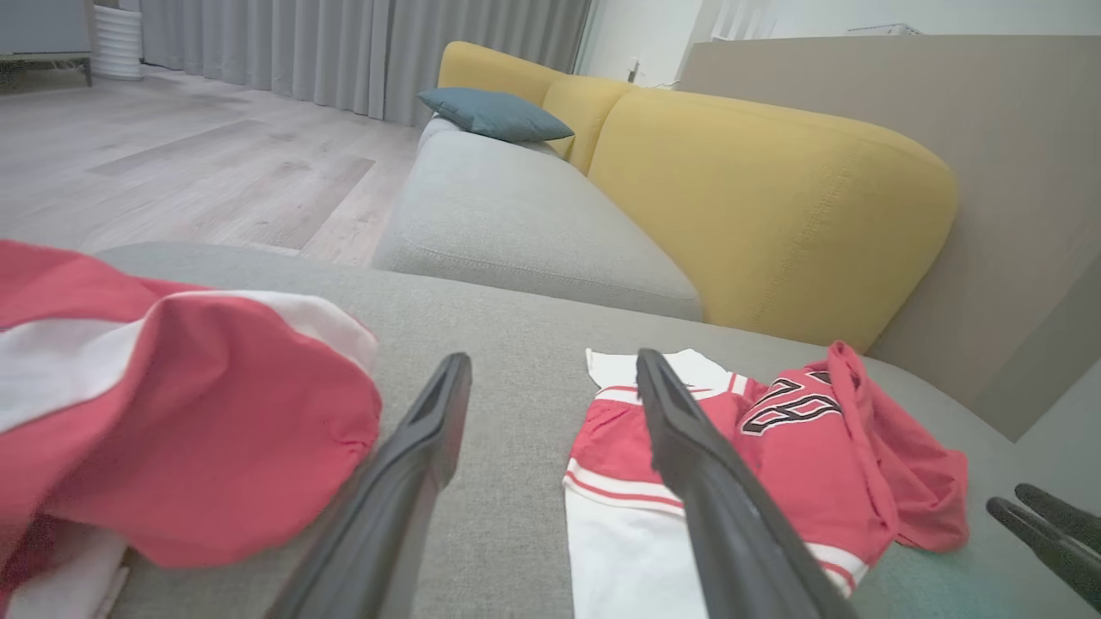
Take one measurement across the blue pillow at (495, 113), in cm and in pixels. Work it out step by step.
Physical size: about 64.7 cm
Opposite edges: (419, 95), (573, 133)
Size in the image = sqrt((573 - 419)^2 + (133 - 95)^2) = 159 px
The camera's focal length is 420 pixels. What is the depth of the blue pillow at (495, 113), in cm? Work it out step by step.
Depth = focal length * physical size / size in the image = 420 * 64.7 / 159 = 170.9 cm
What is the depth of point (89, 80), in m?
1.99
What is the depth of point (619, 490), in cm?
24.3
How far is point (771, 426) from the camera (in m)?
0.26
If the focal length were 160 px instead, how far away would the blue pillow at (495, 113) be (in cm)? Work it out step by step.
Depth = focal length * physical size / size in the image = 160 * 64.7 / 159 = 65.1 cm
